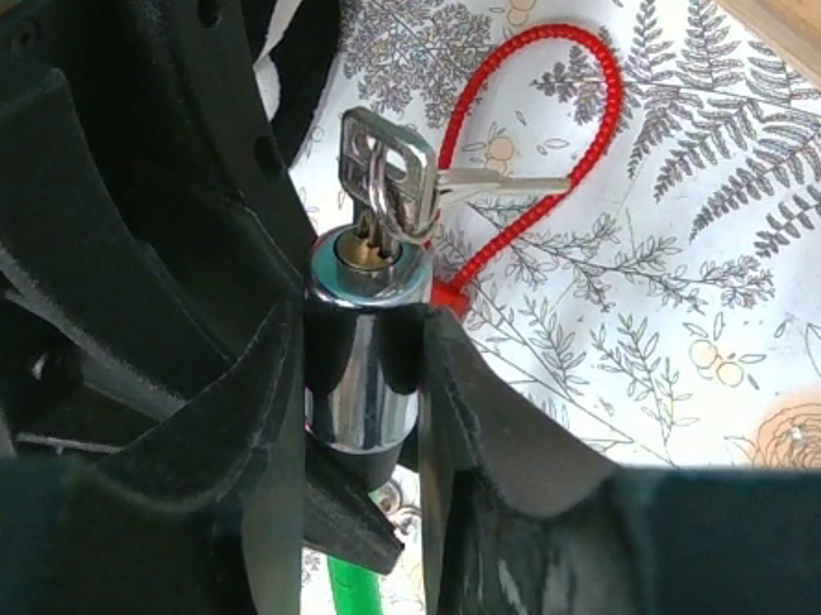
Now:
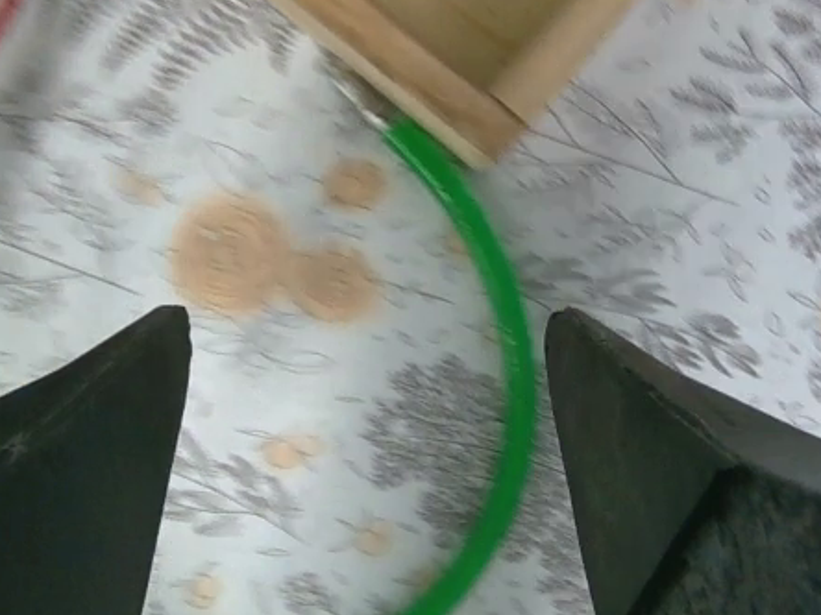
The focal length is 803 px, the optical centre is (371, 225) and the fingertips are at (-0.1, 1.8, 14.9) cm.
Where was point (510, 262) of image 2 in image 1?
out of view
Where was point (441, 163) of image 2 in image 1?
out of view
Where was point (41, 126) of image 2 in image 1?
[612, 277]
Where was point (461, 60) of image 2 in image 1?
out of view
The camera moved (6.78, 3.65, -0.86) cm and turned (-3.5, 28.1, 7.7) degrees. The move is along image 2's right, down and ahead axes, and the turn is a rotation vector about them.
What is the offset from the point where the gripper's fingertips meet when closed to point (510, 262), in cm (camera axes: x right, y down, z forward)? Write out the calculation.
Same point in image 1: out of view, so can't triangulate
Depth by eye ≈ 30.2 cm
Right of the camera = (x - centre x) · depth / focal length = (510 - 371) · 30.2 / 803 = 5.2 cm
Down from the camera = (y - centre y) · depth / focal length = (262 - 225) · 30.2 / 803 = 1.4 cm
From the fingertips = (right, down, depth) - fingertips = (5.2, 1.4, 30.2) - (-0.1, 1.8, 14.9) = (5.3, -0.4, 15.3) cm
Between the fingers? no
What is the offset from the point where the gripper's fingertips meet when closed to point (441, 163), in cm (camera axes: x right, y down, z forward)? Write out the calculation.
Same point in image 1: out of view, so can't triangulate
Depth by eye ≈ 29.3 cm
Right of the camera = (x - centre x) · depth / focal length = (441 - 371) · 29.3 / 803 = 2.6 cm
Down from the camera = (y - centre y) · depth / focal length = (163 - 225) · 29.3 / 803 = -2.3 cm
From the fingertips = (right, down, depth) - fingertips = (2.6, -2.3, 29.3) - (-0.1, 1.8, 14.9) = (2.7, -4.1, 14.4) cm
Between the fingers? no
